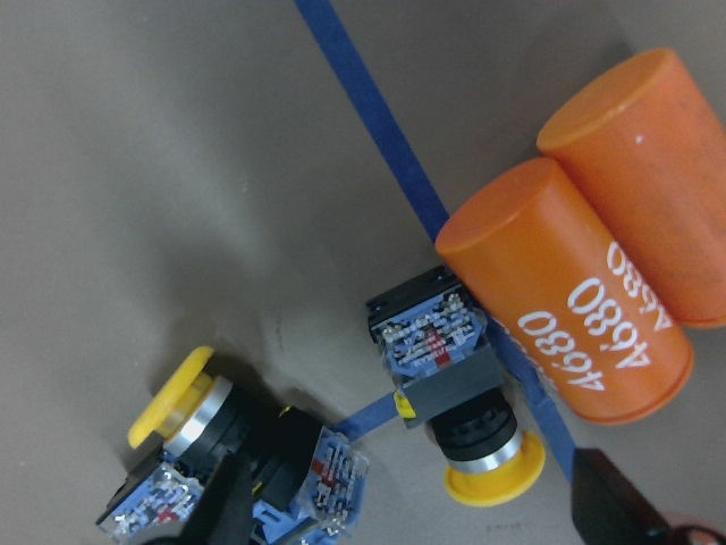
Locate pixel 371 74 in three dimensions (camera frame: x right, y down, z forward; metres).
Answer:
(0.002, -0.068, 0.179)

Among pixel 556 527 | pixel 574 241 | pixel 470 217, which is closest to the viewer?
pixel 574 241

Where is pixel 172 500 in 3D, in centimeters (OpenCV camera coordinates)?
(-6.5, 7.5, 17.6)

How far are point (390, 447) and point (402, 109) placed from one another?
131 millimetres

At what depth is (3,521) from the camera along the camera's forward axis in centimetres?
20.5

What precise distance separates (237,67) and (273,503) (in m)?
0.143

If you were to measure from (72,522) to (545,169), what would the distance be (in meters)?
0.220

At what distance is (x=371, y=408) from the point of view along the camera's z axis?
0.683ft

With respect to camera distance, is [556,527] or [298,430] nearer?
[298,430]

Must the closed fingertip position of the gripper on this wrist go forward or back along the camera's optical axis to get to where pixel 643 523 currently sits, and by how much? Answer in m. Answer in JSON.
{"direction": "back", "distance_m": 0.051}

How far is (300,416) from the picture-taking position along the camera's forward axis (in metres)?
0.193

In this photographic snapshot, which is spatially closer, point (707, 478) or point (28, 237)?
point (28, 237)

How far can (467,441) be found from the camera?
181 mm

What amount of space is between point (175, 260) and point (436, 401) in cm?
10.4

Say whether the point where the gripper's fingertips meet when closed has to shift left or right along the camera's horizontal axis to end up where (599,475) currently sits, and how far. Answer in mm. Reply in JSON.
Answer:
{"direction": "right", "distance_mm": 44}

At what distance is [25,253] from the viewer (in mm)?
182

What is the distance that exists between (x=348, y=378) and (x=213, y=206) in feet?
0.269

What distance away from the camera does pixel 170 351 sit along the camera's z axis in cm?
19.5

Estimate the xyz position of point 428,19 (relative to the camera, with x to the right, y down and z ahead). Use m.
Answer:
(0.021, -0.085, 0.176)

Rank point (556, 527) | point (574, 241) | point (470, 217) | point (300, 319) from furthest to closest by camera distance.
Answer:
1. point (556, 527)
2. point (300, 319)
3. point (470, 217)
4. point (574, 241)

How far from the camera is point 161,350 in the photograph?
19.5 centimetres

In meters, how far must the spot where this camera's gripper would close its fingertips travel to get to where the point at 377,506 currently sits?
0.071

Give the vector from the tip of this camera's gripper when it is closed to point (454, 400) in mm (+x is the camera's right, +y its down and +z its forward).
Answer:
(17, -15, 17)

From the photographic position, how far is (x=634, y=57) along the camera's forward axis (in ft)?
0.552

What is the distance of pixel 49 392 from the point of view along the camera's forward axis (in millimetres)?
195

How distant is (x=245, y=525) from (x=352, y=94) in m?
0.137

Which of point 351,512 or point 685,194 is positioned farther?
point 351,512
